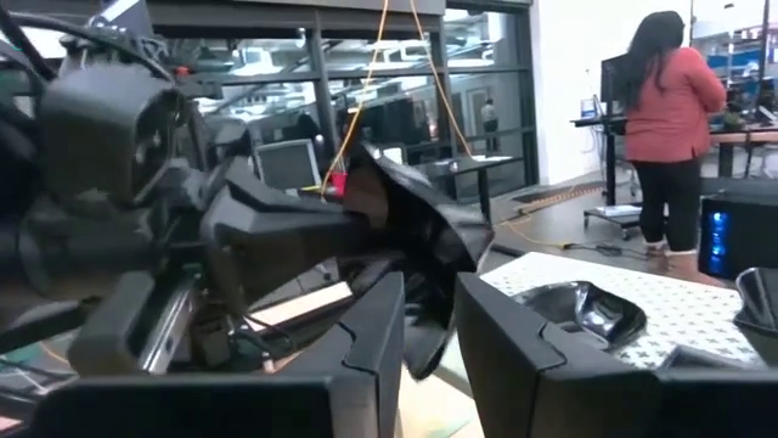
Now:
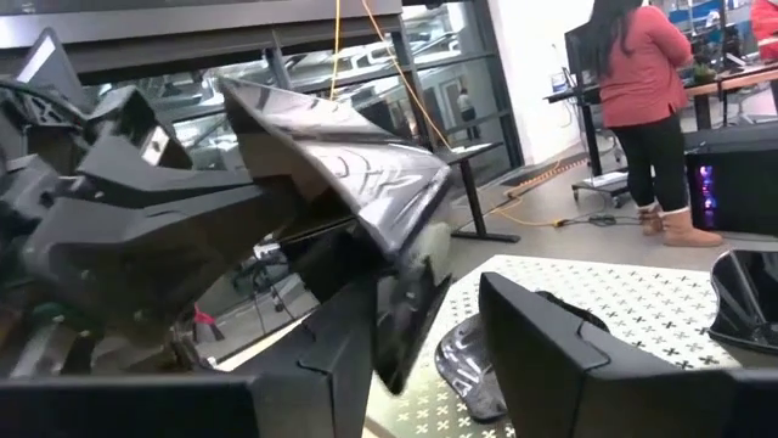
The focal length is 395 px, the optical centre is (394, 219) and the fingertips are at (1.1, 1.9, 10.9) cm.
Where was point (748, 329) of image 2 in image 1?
[764, 326]
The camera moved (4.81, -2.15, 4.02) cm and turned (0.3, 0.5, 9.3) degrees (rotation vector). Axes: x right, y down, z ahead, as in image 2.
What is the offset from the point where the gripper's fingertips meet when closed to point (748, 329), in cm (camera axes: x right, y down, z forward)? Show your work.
Same point in image 1: (764, 326)
Lens distortion: small
Corrected for the turn = (764, 326) rotated by (-0.3, -0.5, -9.3) degrees = (770, 267)
Shift in y = 267 - 329 = -62 px
Pixels from centre = 267 - 219 = 48 px
Depth = (focal length * move down - pixels from centre * move ahead) / shift = (395 * (-2.15) - 48 * 4.02) / (-62) = (-849.25 - 192.96) / (-62) = -1042.21 / (-62) = 16.8 cm
Right of the camera ≈ 15.3 cm
Down from the camera ≈ 4.7 cm
From the fingertips = (right, down, depth) - fingertips = (15.3, 4.7, 16.8) - (1.1, 1.9, 10.9) = (14.2, 2.8, 5.9) cm
Is that point where the fingertips would close? no
